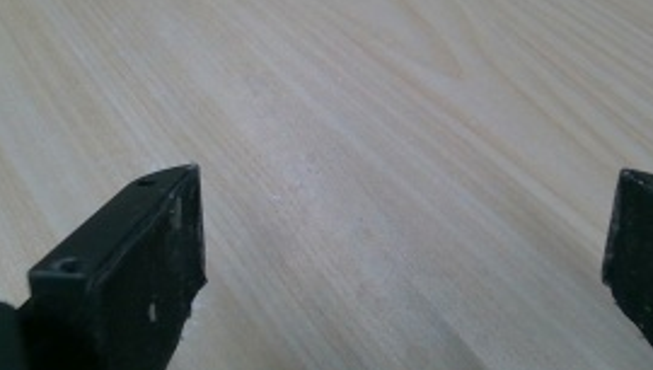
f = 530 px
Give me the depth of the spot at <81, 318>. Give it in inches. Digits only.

2.6

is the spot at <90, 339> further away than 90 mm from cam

No.

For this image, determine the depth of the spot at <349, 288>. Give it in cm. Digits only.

13.6

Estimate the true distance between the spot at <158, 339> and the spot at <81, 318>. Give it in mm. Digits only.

19

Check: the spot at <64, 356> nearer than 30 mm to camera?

No.

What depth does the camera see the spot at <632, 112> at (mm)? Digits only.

173

